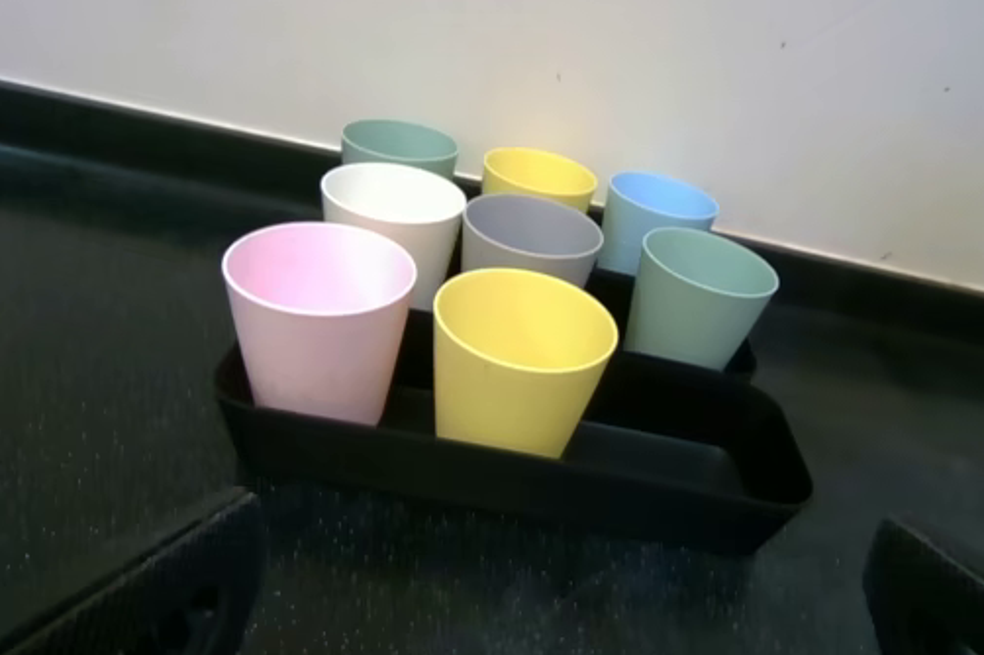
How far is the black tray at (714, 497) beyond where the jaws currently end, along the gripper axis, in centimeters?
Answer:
14.2 centimeters.
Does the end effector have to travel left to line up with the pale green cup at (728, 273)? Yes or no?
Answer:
No.
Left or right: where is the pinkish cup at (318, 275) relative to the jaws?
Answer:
Left, I think.
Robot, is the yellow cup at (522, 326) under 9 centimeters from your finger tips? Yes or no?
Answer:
No.
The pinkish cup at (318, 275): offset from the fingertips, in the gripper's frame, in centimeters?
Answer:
You'd move 10.7 centimeters left, 2.4 centimeters down and 18.8 centimeters forward.
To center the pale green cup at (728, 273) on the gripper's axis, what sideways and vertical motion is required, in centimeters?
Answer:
You'd move 9.5 centimeters right and 5.4 centimeters down.
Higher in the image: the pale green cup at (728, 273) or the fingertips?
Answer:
In the image, the pale green cup at (728, 273) appears higher than the fingertips.
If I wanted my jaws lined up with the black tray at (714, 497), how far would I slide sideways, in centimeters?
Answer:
6.6 centimeters right, more or less.
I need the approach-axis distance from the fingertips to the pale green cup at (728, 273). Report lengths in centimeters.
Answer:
Approximately 28.6 centimeters.
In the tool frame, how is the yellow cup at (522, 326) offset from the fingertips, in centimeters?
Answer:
In gripper coordinates, the offset from the fingertips to the yellow cup at (522, 326) is 1.8 centimeters left, 4.9 centimeters down and 19.4 centimeters forward.
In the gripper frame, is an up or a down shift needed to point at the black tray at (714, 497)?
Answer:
To aim directly at the black tray at (714, 497), the end effector must shift, in its own frame, down.
